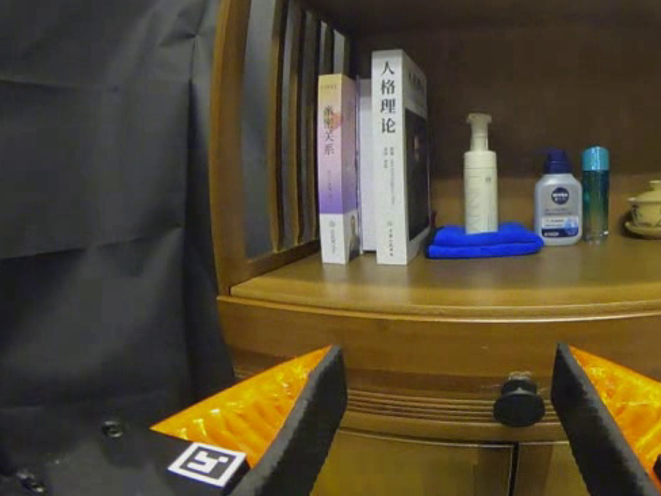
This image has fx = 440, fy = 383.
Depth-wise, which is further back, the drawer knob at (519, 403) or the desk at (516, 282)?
the desk

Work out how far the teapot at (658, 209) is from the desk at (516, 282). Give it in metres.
0.270 metres

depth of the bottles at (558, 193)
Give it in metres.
0.482 metres

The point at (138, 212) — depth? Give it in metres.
0.867 metres

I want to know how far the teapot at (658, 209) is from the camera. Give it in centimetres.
44.7 centimetres

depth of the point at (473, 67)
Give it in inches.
23.3 inches

